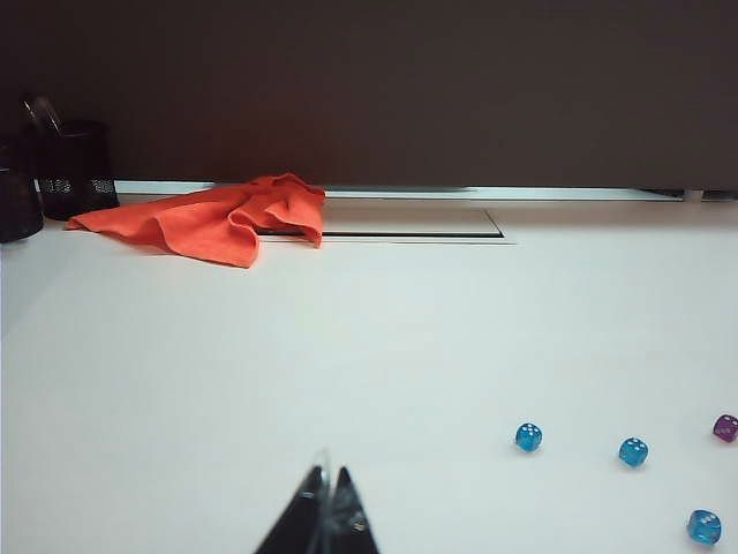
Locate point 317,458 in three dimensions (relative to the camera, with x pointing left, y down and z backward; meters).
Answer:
(0.036, 0.106, -0.309)

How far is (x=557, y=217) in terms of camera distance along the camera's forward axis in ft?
2.263

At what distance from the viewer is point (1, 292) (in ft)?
1.530

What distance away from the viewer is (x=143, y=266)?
52.3 cm

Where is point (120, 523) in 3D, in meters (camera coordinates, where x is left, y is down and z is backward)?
(0.131, 0.124, -0.266)

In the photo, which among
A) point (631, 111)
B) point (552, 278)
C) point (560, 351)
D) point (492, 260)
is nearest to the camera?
point (560, 351)

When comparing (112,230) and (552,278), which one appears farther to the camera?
(112,230)

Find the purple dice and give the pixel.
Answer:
(725,428)

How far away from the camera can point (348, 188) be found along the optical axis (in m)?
0.724

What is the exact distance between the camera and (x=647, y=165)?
0.721m

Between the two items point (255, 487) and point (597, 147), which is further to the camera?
point (597, 147)

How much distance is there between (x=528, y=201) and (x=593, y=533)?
541 mm

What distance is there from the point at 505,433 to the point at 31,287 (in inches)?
16.85

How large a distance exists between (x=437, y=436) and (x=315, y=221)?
332mm

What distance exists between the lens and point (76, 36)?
0.601 m

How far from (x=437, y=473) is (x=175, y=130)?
0.548 m

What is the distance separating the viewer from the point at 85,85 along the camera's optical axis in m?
0.627

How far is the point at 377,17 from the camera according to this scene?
2.007 ft
